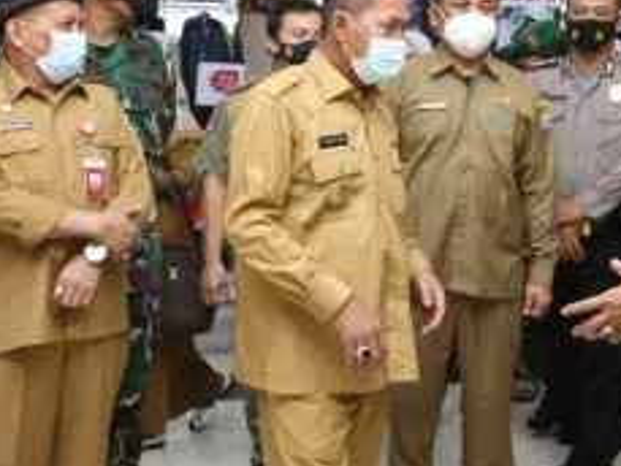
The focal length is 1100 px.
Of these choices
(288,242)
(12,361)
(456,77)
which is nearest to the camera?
(288,242)

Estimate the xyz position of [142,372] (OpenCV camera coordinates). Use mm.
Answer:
(-496, 415, 3361)

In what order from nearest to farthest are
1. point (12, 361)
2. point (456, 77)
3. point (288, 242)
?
point (288, 242), point (12, 361), point (456, 77)

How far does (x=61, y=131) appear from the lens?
2785 mm

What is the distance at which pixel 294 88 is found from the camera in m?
2.47

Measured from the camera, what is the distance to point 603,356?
3703 millimetres

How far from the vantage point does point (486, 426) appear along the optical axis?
131 inches

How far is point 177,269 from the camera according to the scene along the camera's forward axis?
382 centimetres

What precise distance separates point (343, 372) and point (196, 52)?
5906mm

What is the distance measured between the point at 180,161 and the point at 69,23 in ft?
4.02

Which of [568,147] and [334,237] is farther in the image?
[568,147]

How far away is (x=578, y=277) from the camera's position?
12.8ft

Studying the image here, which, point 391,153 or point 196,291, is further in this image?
point 196,291

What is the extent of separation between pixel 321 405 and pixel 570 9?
77.9 inches

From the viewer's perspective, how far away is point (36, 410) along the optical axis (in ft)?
9.12

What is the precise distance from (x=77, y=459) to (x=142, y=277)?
0.53 metres

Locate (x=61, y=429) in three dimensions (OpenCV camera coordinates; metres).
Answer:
(-0.63, 0.50, 2.88)

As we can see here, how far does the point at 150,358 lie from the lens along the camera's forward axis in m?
3.48

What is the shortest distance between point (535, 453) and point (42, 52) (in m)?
2.55

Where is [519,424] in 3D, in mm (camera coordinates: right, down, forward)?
(896, 817, 4667)

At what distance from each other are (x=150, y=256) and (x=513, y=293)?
1083mm

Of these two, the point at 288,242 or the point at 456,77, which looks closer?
the point at 288,242

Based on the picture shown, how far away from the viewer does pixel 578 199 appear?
12.2 feet
